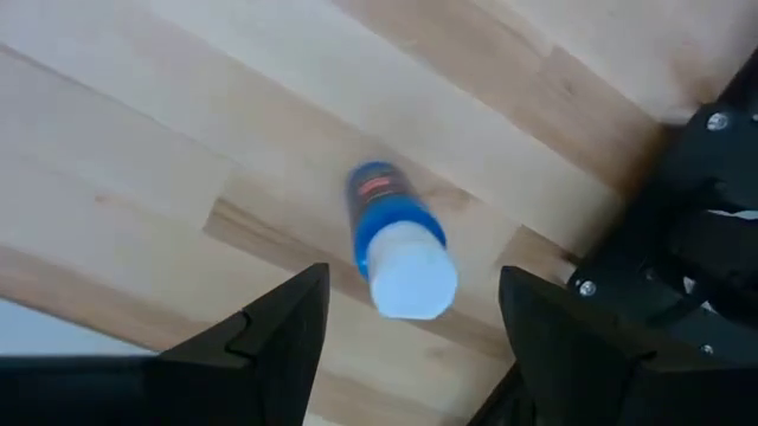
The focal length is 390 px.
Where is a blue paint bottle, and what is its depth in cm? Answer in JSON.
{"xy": [397, 241], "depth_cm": 12.0}
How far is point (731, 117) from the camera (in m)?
0.192
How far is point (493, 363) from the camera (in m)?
0.258
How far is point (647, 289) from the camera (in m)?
0.217
